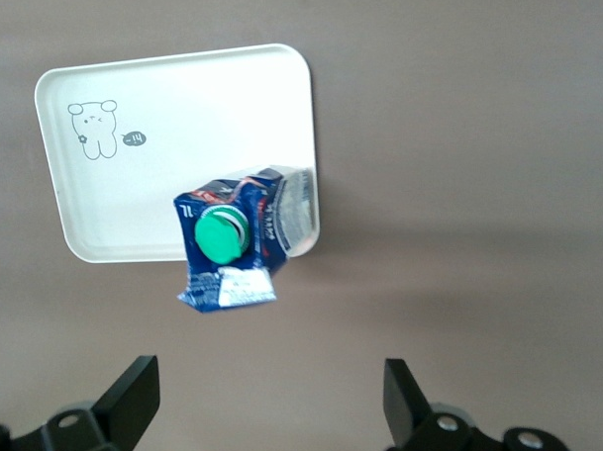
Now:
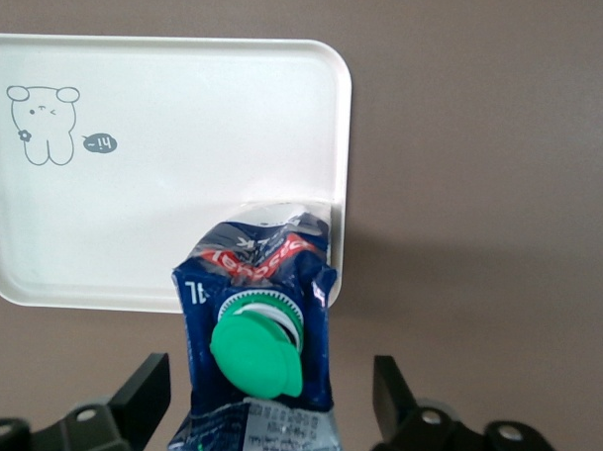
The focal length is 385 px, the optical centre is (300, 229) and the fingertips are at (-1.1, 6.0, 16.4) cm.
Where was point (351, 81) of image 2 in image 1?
[309, 70]
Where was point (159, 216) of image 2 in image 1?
[181, 187]
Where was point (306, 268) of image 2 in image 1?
[247, 191]
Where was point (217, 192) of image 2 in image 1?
[219, 164]
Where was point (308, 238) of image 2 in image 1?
[258, 182]
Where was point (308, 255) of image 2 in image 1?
[249, 185]
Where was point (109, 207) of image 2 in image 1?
[145, 185]
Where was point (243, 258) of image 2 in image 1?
[219, 196]
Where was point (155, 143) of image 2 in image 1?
[173, 134]
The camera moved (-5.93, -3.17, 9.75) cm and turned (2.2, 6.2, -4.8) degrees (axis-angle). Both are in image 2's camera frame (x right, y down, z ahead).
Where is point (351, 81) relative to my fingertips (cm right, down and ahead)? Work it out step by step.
Match in image 1: (309, 70)
Lens distortion: small
Without the rotation = (309, 70) rotated by (-2.2, -6.2, 4.8) degrees = (280, 86)
Shift in x = 280 − 351 = -71 px
Pixels from centre = 280 − 300 = -20 px
Depth = (focal length × move right − pixels from centre × move ahead) / shift = (385 × (-5.93) − (-20) × 9.75) / (-71) = (-2283.05 − (-195)) / (-71) = -2088.05 / (-71) = 29.4 cm
Right of the camera = (x − centre x) × depth / focal length = (351 − 300) × 29.4 / 385 = 3.9 cm
Down from the camera = (y − centre y) × depth / focal length = (81 − 229) × 29.4 / 385 = -11.3 cm
From the fingertips = (right, down, depth) − fingertips = (3.9, -11.3, 29.4) − (-1.1, 6.0, 16.4) = (5.0, -17.3, 13.0) cm
Between the fingers? no
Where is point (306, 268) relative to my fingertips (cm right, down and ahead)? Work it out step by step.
Match in image 1: (247, 191)
Lens distortion: small
Without the rotation = (247, 191) rotated by (-2.2, -6.2, 4.8) degrees = (207, 199)
Shift in x = 207 − 306 = -99 px
Pixels from centre = 207 − 300 = -93 px
Depth = (focal length × move right − pixels from centre × move ahead) / shift = (385 × (-5.93) − (-93) × 9.75) / (-99) = (-2283.05 − (-906.75)) / (-99) = -1376.3 / (-99) = 13.9 cm
Right of the camera = (x − centre x) × depth / focal length = (306 − 300) × 13.9 / 385 = 0.2 cm
Down from the camera = (y − centre y) × depth / focal length = (268 − 229) × 13.9 / 385 = 1.4 cm
From the fingertips = (right, down, depth) − fingertips = (0.2, 1.4, 13.9) − (-1.1, 6.0, 16.4) = (1.3, -4.6, -2.5) cm
Between the fingers? no
